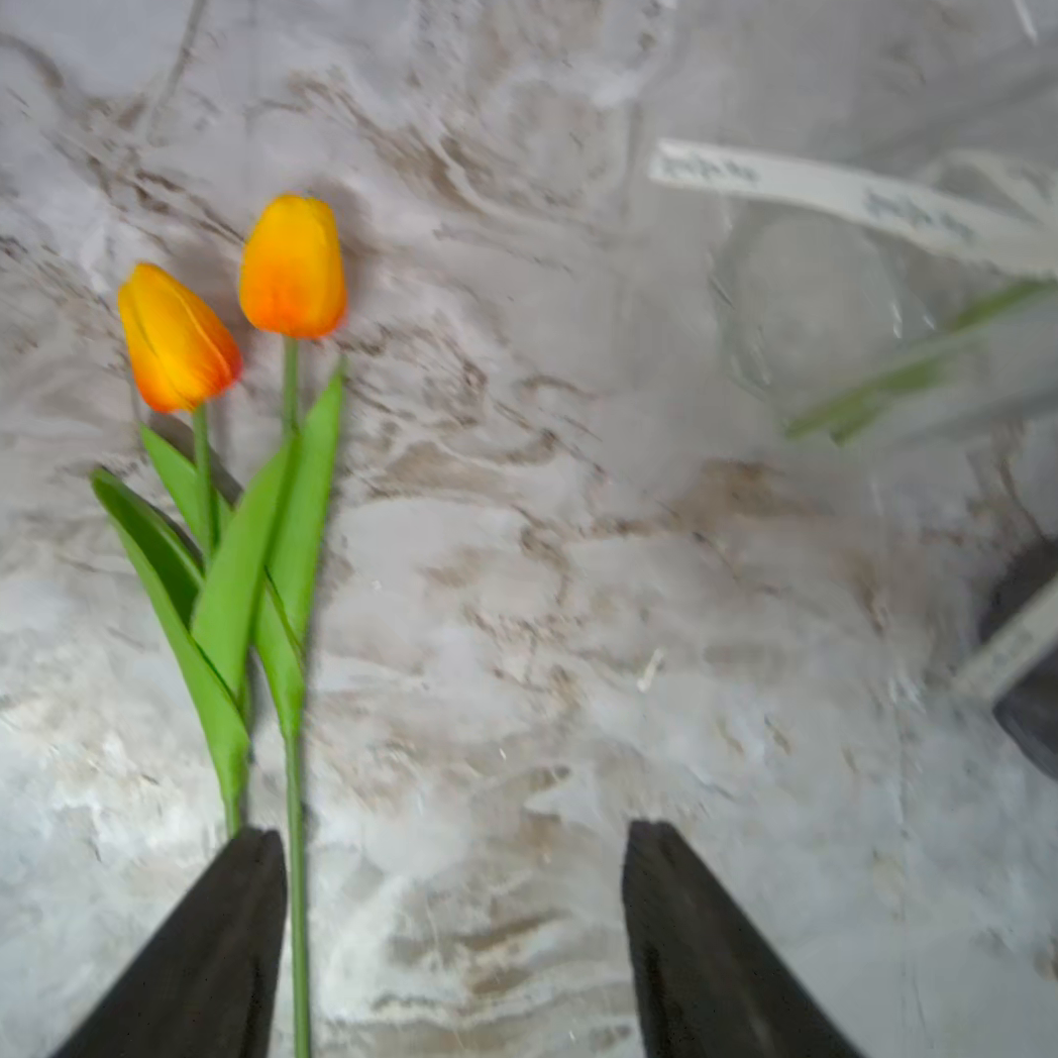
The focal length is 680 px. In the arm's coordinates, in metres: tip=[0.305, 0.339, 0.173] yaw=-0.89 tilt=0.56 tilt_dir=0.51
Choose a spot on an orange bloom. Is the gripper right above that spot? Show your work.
Orange bloom: at (295, 276)
Spot straight below the gripper: (417, 656)
Error right in the image ~ -0.043 m
Error up in the image ~ 0.120 m
Image right, in the arm's axes = (cos(yaw), sin(yaw)) = (cos(-0.89), sin(-0.89)) = (0.629, -0.777)
Image up, in the arm's axes = (-sin(yaw), cos(yaw)) = (0.777, 0.629)
Move = error right * image right + error up * image up = -0.043 * (0.629, -0.777) + 0.120 * (0.777, 0.629) = (0.066, 0.109) m
Goal = tip + move = (0.305, 0.339) + (0.066, 0.109) = (0.371, 0.448) m
Length of the move = sqrt(0.066**2 + 0.109**2) = 0.127 m
Lined up (within 0.02 m)? 0.127 >= 0.02, so no
